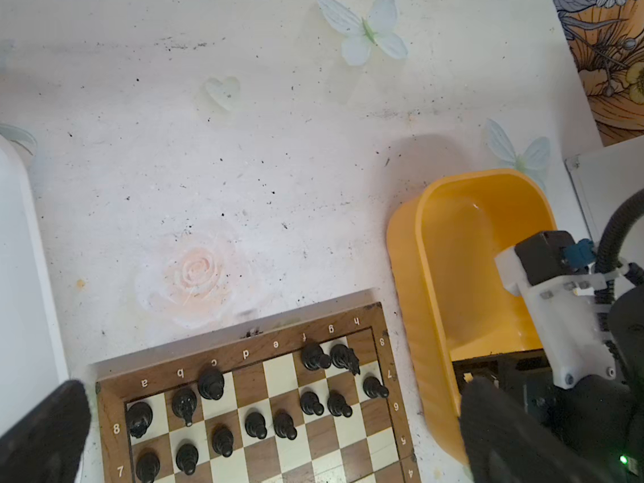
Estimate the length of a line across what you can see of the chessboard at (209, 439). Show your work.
Physical size ≈ 24.2 cm
Opposite edges: (102, 450), (406, 420)
Size in pixels = sqrt((406 - 102)^2 + (450 - 420)^2) = 305 px
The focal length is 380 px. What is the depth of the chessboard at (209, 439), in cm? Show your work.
Distance from the camera = focal length * physical size / size in pixels = 380 * 24.2 / 305 = 30.2 cm
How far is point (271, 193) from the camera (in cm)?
35.8
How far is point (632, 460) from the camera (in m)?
0.203
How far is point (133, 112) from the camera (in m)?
0.334
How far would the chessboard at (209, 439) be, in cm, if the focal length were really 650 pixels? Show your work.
Distance from the camera = focal length * physical size / size in pixels = 650 * 24.2 / 305 = 51.6 cm
